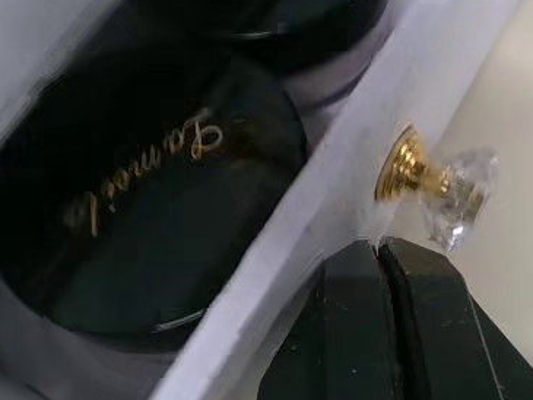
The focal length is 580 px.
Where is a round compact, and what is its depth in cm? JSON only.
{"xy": [154, 159], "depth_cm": 9.0}
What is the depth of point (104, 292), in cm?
8.4
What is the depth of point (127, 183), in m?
0.089
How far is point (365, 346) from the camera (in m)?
0.064
